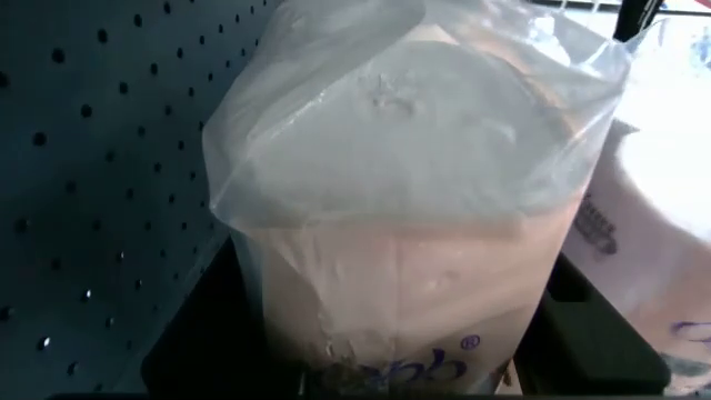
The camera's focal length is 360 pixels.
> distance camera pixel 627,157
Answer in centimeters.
Maybe 14.8 centimeters.
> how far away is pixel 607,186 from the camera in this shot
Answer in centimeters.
Estimated at 14.7 centimeters.
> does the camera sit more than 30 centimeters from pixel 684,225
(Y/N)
N
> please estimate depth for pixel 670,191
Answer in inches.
Pixel 670,191 sits about 5.3 inches away.
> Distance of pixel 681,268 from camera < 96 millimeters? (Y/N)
N
